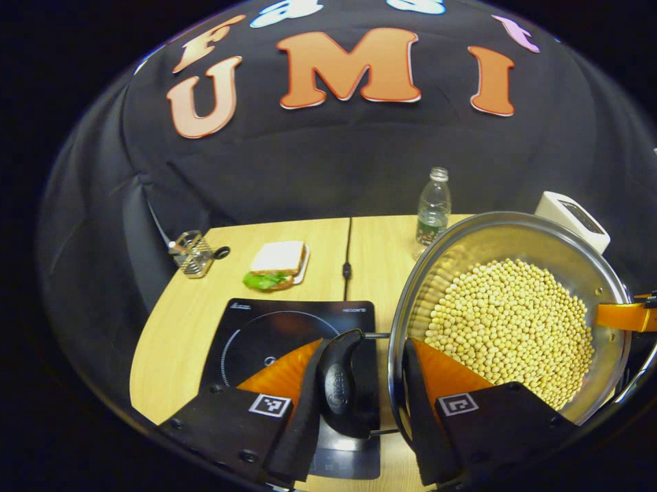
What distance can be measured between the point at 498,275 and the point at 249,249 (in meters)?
0.493

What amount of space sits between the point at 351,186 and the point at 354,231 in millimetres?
133

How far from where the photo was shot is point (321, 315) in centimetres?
29.9

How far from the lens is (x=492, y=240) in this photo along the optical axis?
16.4 cm

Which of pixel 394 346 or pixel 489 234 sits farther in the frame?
pixel 489 234

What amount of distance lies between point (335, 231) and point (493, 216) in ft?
1.274

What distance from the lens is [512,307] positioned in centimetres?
14.4

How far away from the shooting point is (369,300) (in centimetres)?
34.1

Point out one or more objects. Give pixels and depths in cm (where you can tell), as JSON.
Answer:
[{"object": "steel pot", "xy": [472, 247], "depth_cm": 16.9}, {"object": "cable", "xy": [348, 253]}, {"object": "plastic bottle", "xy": [434, 209], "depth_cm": 31.0}, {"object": "small wire rack", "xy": [192, 253]}, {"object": "sandwich", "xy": [277, 263], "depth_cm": 39.5}, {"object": "black induction cooktop", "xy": [266, 335], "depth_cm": 27.9}]

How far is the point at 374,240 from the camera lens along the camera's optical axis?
0.465 m

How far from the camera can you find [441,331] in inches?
6.23

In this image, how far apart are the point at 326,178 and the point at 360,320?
386mm

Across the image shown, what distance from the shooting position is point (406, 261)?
15.74 inches

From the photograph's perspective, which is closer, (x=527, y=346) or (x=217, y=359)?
(x=527, y=346)

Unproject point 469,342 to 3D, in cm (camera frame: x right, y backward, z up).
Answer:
(11.8, -14.1, -9.7)

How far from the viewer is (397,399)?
8.2 cm

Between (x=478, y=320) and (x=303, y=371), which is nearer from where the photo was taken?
(x=303, y=371)

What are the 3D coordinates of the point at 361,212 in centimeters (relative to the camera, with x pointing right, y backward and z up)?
(8.9, -59.0, 10.5)
